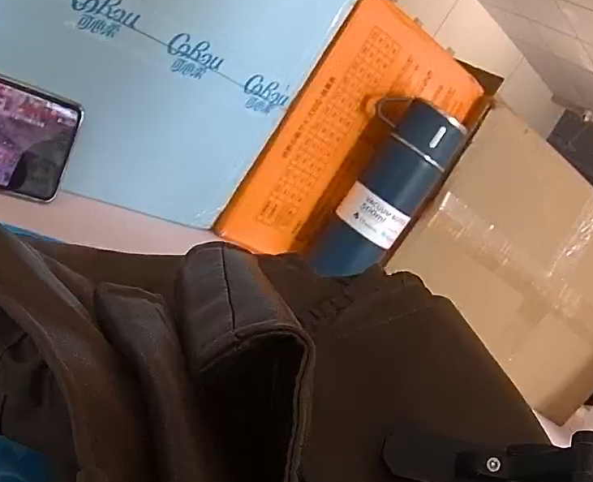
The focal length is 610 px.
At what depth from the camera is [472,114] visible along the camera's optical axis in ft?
2.181

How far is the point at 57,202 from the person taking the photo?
0.427 metres

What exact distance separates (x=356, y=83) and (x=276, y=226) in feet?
0.547

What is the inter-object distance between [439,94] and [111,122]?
35.8cm

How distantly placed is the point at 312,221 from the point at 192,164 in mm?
163

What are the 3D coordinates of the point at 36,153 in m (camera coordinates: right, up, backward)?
(-0.179, 0.065, -0.392)

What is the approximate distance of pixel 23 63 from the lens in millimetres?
372

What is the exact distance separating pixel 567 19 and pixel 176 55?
4594 millimetres

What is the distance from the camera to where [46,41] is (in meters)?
0.375

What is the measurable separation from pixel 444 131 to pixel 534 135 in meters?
0.170

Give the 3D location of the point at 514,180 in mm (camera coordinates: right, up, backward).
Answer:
(255, 75, -675)

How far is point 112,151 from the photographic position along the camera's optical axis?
45.9 centimetres

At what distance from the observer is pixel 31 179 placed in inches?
15.50

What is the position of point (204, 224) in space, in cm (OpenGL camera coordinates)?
(-8.7, 1.6, -57.6)

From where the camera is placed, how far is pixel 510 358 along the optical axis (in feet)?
2.499

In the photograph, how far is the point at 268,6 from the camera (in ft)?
1.579

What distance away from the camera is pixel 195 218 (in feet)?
1.855
